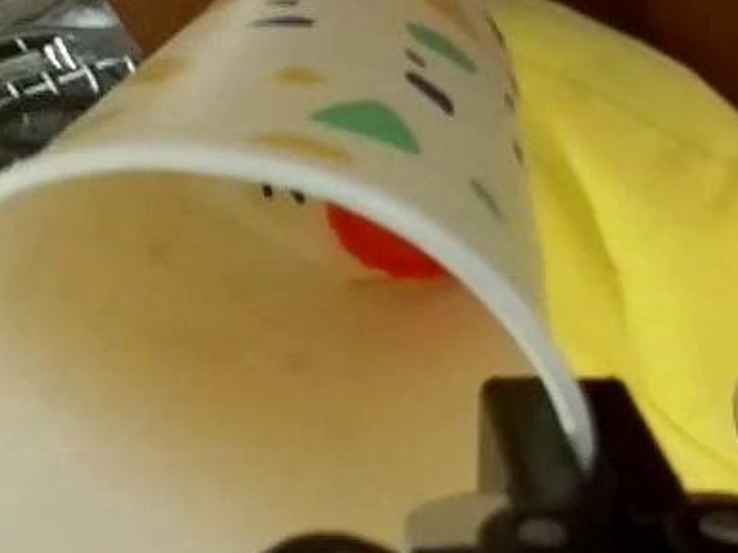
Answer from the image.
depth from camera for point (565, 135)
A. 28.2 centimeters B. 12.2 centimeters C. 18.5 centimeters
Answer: A
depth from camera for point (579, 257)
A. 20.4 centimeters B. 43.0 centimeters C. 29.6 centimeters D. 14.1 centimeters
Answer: C
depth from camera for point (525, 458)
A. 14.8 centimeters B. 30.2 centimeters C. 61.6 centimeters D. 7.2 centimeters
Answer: A
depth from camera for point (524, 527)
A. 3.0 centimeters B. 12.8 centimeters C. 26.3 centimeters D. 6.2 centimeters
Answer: B
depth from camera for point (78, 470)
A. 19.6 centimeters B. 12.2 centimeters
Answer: A
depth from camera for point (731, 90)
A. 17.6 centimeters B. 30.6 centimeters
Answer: B
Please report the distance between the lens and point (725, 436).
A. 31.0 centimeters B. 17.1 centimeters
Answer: A
